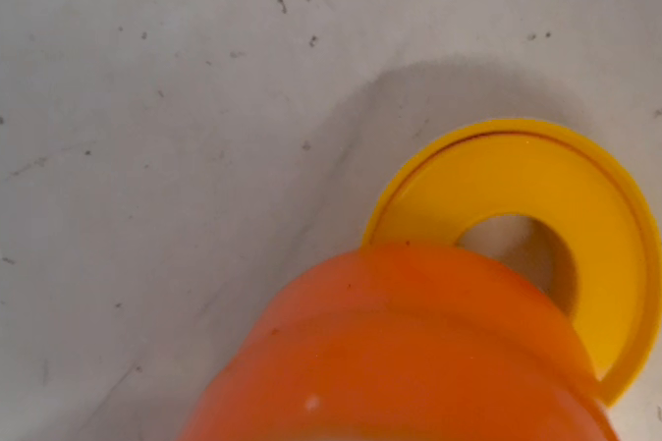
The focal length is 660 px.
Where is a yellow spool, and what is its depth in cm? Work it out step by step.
Pixel: (512, 193)
Opposite edges: (415, 155), (661, 314)
Span in the image = sqrt((661 - 415)^2 + (314 - 155)^2) = 293 px
True span ≈ 5.3 cm
Depth = focal length * true span / span in the image = 660 * 5.3 / 293 = 11.9 cm
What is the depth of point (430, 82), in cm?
13.4
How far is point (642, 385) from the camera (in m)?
0.140
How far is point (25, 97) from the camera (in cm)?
13.0
